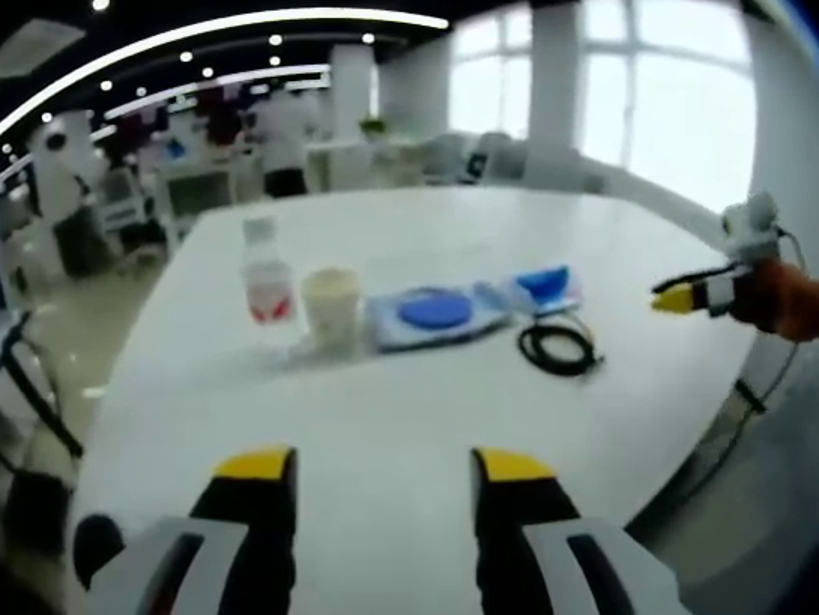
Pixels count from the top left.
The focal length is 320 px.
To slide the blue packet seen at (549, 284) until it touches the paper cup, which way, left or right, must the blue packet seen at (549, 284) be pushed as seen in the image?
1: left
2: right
1
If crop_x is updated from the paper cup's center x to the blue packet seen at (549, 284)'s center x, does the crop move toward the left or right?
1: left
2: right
2
